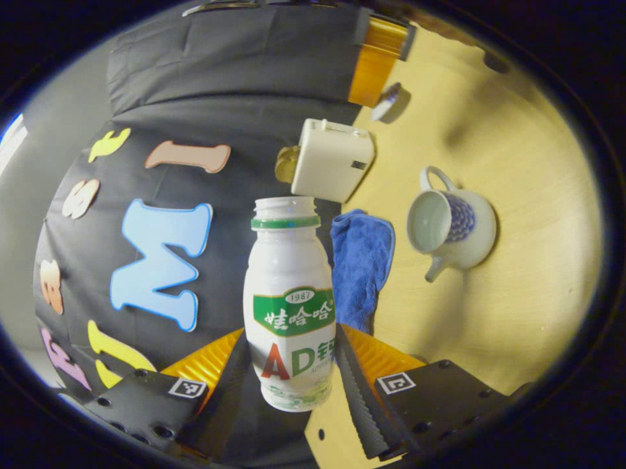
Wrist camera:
In camera coordinates, the spot at (276, 179) has a depth of 0.670 m.
In camera coordinates, the spot at (418, 336) has a depth of 0.218 m.
In camera coordinates, the spot at (288, 271) has a depth of 0.099 m.
